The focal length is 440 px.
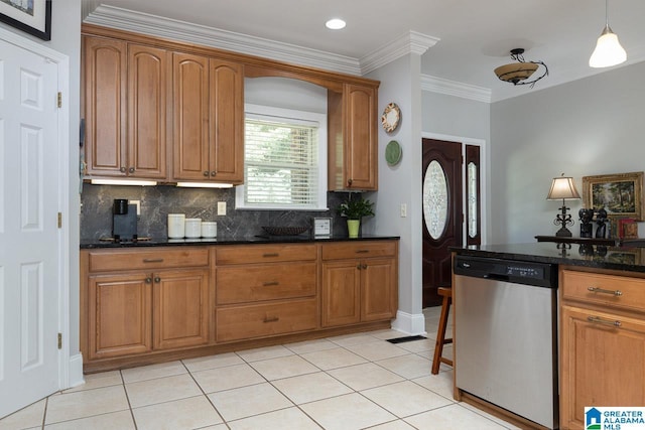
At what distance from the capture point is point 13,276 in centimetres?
245

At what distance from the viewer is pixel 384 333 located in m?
4.14

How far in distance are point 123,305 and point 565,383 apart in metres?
2.73

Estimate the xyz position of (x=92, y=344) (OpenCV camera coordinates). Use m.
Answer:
(-1.56, 0.88, 2.98)

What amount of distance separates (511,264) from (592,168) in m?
3.24

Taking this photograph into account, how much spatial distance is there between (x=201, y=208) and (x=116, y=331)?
4.29 feet

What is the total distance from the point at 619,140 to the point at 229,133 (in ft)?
12.8

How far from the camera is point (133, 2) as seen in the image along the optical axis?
3434 millimetres

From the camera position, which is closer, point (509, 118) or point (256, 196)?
point (256, 196)

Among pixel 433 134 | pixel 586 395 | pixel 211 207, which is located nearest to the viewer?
pixel 586 395

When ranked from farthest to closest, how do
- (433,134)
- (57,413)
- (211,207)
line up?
(433,134), (211,207), (57,413)

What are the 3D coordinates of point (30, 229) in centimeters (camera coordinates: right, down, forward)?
(-169, 8, 256)

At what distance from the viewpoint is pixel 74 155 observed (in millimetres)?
2854

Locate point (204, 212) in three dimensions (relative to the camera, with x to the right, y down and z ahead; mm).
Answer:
(-1073, -18, 3996)

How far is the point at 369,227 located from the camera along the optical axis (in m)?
4.71

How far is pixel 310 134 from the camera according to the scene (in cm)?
465

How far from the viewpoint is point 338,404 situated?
2572 mm

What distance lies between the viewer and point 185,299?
3.32 m

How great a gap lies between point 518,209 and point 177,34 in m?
4.34

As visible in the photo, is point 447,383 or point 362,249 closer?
point 447,383

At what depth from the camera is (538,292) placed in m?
2.12

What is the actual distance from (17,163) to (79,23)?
101 cm

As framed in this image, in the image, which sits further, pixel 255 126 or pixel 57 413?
pixel 255 126
